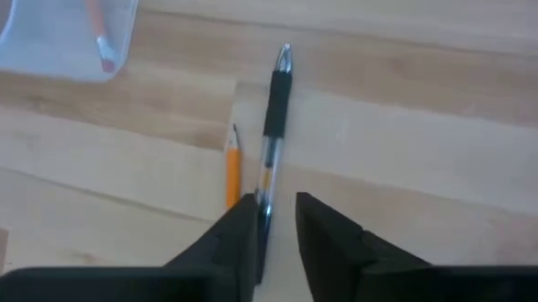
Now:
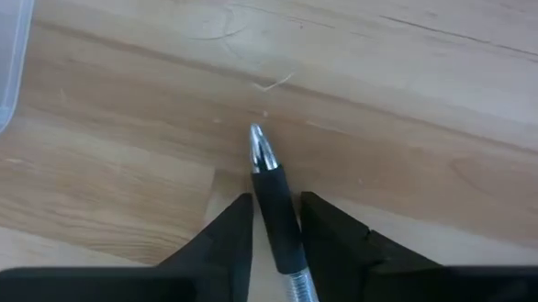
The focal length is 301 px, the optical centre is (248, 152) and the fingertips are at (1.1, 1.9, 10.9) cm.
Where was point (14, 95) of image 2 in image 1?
[127, 48]
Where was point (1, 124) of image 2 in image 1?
[120, 64]
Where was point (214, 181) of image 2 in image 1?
[240, 90]
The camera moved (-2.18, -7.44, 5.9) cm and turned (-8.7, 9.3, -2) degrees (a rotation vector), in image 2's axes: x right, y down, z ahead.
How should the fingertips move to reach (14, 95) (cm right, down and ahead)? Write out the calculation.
In image 1: (127, 48)
Lens distortion: small
Corrected for the turn = (127, 48) rotated by (8.7, -9.3, 2) degrees = (59, -25)
Parallax in y = -25 - 95 = -120 px
Pixels from centre = -25 - 152 = -177 px
Depth = (focal length * move down - pixels from centre * move ahead) / parallax = (301 * (-7.44) - (-177) * 5.9) / (-120) = (-2239.44 - (-1044.3)) / (-120) = -1195.14 / (-120) = 10.0 cm
Right of the camera = (x - centre x) * depth / focal length = (14 - 248) * 10.0 / 301 = -7.8 cm
Down from the camera = (y - centre y) * depth / focal length = (95 - 152) * 10.0 / 301 = -1.9 cm
From the fingertips = (right, down, depth) - fingertips = (-7.8, -1.9, 10.0) - (1.1, 1.9, 10.9) = (-8.9, -3.8, -0.9) cm
Would the fingertips close on that exact spot? no
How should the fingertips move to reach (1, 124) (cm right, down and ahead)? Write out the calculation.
In image 1: (120, 64)
Lens distortion: small
Corrected for the turn = (120, 64) rotated by (8.7, -9.3, 2) degrees = (51, -6)
Parallax in y = -6 - 124 = -130 px
Pixels from centre = -6 - 152 = -158 px
Depth = (focal length * move down - pixels from centre * move ahead) / parallax = (301 * (-7.44) - (-158) * 5.9) / (-130) = (-2239.44 - (-932.2)) / (-130) = -1307.24 / (-130) = 10.1 cm
Right of the camera = (x - centre x) * depth / focal length = (1 - 248) * 10.1 / 301 = -8.3 cm
Down from the camera = (y - centre y) * depth / focal length = (124 - 152) * 10.1 / 301 = -0.9 cm
From the fingertips = (right, down, depth) - fingertips = (-8.3, -0.9, 10.1) - (1.1, 1.9, 10.9) = (-9.4, -2.8, -0.8) cm
Would the fingertips close on that exact spot? no
